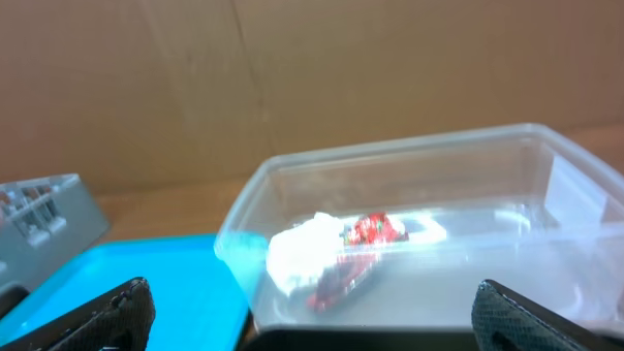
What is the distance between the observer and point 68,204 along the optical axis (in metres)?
0.517

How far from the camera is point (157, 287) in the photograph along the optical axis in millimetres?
410

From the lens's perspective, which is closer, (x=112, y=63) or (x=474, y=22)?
(x=474, y=22)

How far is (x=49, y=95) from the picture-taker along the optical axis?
0.638 m

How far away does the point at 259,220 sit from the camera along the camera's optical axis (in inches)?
14.78

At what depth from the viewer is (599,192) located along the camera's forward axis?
0.265 meters

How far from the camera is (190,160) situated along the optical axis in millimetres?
672

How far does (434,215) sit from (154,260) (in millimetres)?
383

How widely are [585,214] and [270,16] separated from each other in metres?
0.490

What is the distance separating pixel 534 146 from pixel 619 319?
17.3 centimetres

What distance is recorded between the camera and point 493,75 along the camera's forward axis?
1.795 feet

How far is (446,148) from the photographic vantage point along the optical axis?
37.7 centimetres

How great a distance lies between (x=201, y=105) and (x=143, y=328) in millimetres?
576

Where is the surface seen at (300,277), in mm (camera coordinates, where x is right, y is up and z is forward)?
(-9, -80, 264)

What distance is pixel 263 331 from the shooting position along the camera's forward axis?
0.266 meters

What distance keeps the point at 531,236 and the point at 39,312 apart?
534 millimetres

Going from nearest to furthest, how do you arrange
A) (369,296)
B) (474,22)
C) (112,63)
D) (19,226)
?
(369,296)
(19,226)
(474,22)
(112,63)

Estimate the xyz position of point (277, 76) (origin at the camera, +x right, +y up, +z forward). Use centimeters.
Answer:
(-6.0, 17.1, 58.1)

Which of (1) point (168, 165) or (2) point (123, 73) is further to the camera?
(1) point (168, 165)

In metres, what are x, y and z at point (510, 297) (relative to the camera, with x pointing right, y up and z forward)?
(0.047, -0.029, 0.079)

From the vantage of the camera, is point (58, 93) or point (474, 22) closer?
point (474, 22)

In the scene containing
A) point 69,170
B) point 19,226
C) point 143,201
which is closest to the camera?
point 19,226

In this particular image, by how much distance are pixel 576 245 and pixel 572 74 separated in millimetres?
454
